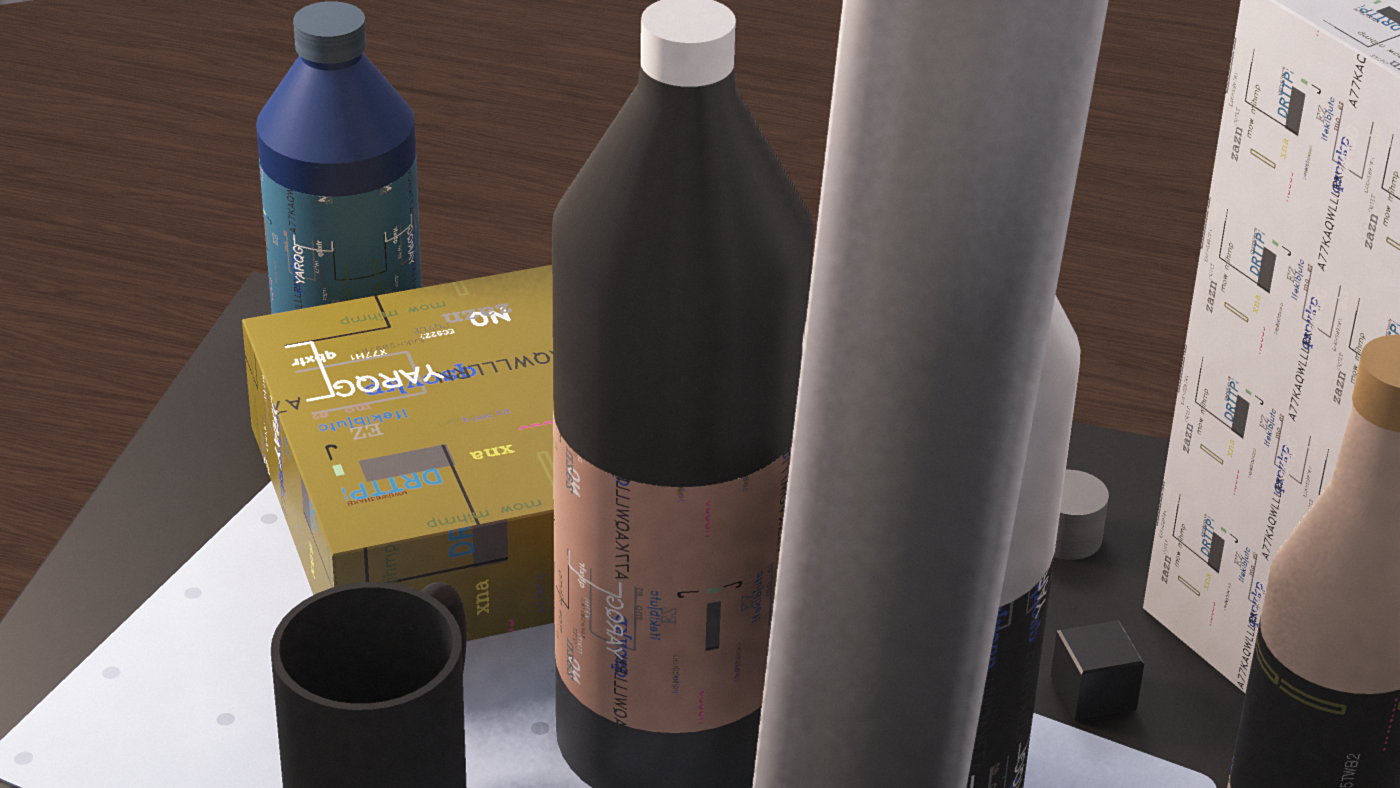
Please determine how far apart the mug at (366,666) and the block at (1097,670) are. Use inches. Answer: 11.1
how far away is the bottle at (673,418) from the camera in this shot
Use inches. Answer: 36.5
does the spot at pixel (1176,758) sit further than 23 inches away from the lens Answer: yep
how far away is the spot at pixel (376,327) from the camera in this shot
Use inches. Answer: 46.4
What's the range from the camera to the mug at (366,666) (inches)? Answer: 39.5
